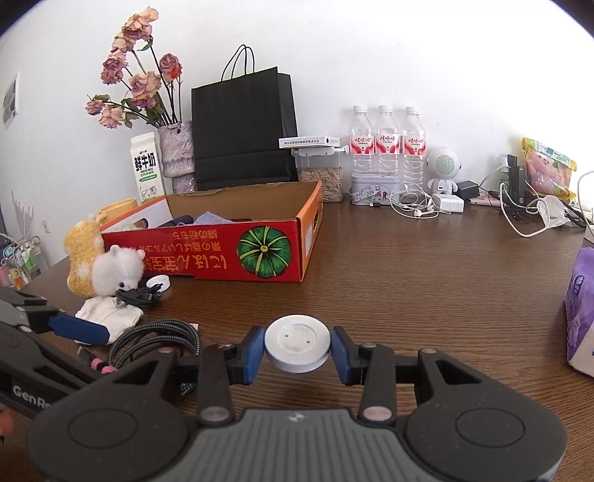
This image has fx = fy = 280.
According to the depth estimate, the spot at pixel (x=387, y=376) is 0.074 meters from the camera.
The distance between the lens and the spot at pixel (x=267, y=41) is 0.551 meters.
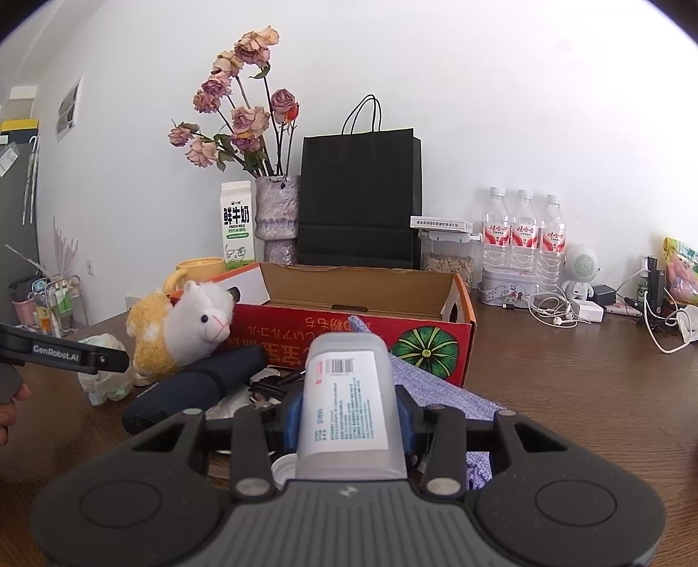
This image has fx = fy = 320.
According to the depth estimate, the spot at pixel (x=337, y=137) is 0.615 meters from the camera.
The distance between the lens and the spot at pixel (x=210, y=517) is 0.044 meters.
